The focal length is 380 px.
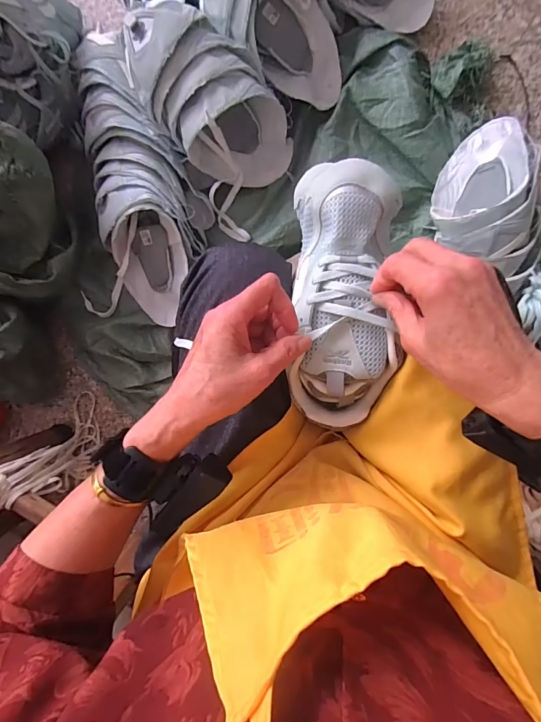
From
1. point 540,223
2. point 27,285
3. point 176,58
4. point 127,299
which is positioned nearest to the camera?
point 176,58

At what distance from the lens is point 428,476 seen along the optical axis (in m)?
0.334

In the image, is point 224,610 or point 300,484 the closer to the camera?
point 224,610

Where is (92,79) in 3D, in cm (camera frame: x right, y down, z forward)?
(-29.8, -47.3, 65.6)

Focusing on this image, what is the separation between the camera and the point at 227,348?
27.8 centimetres

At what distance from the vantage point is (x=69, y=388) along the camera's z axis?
2.763ft

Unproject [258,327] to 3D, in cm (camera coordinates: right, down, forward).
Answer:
(-1.1, -2.9, 33.4)

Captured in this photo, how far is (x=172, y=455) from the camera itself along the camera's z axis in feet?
0.917

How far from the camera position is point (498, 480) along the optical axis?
1.127ft

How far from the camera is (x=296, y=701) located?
18.1cm

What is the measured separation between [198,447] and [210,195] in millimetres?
538

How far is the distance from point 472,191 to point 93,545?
776mm

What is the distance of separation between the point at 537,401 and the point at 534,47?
82.9 centimetres

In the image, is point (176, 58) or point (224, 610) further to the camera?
point (176, 58)

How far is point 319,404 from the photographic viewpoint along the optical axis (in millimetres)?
379

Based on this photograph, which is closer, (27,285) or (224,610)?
(224,610)

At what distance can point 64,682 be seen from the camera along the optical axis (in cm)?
23.5

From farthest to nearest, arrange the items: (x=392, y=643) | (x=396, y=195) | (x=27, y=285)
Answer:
(x=27, y=285) → (x=396, y=195) → (x=392, y=643)

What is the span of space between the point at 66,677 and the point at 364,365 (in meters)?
0.301

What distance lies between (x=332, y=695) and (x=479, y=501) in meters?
0.222

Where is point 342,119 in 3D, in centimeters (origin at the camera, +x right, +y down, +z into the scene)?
(13.4, -44.6, 71.2)

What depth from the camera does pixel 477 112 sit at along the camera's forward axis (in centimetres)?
69.7

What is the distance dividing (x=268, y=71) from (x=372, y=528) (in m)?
0.766
